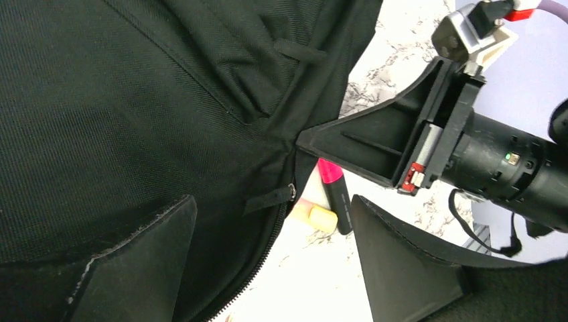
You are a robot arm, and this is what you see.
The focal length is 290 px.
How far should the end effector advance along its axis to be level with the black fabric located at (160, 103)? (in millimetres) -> 50 mm
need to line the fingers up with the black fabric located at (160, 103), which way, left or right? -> left
